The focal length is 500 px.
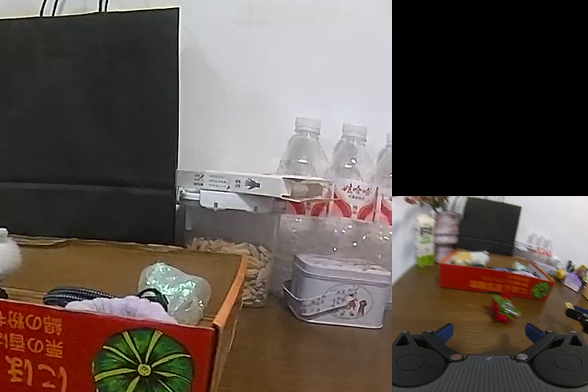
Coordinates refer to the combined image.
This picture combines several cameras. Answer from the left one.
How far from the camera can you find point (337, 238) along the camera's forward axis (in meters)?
0.606

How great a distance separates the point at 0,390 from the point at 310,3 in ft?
1.969

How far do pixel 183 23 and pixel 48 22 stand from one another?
184mm

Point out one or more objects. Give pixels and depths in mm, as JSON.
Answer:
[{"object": "shallow red cardboard box", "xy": [0, 352], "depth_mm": 279}, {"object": "small tin", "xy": [340, 292], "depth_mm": 518}, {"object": "black paper bag", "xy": [70, 122], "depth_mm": 537}]

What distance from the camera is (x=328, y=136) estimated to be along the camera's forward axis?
651mm

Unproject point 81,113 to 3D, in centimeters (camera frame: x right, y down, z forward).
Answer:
(-12.0, -9.4, 53.5)

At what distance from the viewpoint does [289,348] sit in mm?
439

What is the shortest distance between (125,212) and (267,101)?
250 mm

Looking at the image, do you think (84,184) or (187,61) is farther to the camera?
(187,61)

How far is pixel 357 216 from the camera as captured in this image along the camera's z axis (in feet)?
1.976

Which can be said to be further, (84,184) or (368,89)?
(368,89)

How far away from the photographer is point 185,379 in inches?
10.29

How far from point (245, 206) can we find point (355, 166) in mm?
188

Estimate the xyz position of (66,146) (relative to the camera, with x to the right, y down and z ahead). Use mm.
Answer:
(-139, -58, 539)

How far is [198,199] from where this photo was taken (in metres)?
0.537

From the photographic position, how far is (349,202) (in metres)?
0.602

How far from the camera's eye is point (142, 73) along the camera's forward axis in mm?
526

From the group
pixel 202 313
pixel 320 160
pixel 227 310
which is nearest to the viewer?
pixel 227 310
